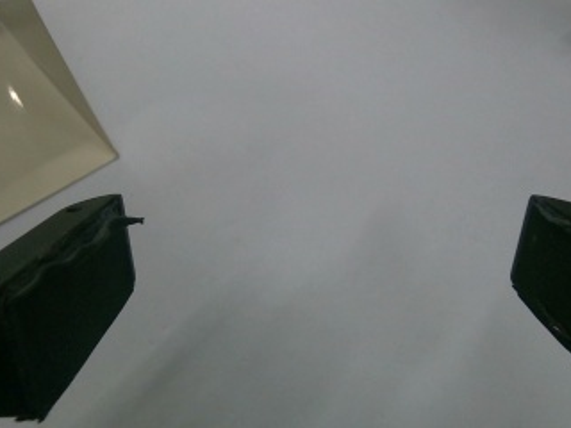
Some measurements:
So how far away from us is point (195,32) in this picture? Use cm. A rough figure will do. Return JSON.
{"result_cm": 21}

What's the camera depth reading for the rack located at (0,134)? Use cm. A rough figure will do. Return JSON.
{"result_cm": 17}

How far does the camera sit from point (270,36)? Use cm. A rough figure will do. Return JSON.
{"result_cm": 21}

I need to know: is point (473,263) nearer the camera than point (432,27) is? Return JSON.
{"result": true}

